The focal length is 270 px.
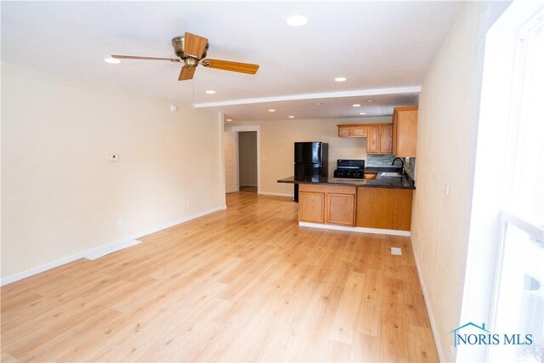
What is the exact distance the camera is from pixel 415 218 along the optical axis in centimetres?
379

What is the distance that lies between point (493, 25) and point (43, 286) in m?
4.13

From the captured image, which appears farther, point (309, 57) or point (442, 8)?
point (309, 57)

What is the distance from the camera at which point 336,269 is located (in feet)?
10.4

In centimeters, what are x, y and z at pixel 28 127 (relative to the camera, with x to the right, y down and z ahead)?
(-269, -59, 293)

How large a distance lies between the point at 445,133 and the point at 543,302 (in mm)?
1308

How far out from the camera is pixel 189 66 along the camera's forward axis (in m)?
2.27

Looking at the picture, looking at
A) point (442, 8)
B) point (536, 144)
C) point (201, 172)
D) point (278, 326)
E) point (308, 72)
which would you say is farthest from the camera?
point (201, 172)

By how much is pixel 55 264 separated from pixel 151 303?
5.60ft

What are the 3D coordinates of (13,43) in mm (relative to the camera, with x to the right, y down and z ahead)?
(-2255, -1200, 2316)

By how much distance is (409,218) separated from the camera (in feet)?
14.3

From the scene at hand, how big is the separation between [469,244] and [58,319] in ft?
10.0

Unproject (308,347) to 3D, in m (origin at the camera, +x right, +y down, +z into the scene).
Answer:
(0.26, 1.19, 1.90)

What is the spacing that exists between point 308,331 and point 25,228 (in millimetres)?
3216

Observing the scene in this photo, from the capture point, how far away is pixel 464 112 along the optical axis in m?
1.53

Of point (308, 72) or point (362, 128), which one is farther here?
point (362, 128)

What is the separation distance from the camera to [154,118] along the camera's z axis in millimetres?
4508

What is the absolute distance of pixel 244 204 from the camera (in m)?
6.95

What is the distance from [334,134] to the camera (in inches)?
288

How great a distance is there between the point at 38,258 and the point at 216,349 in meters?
2.63

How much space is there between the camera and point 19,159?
2.88 m

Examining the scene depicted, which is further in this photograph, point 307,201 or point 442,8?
point 307,201

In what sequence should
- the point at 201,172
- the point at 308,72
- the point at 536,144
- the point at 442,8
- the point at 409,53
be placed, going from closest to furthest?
the point at 536,144, the point at 442,8, the point at 409,53, the point at 308,72, the point at 201,172
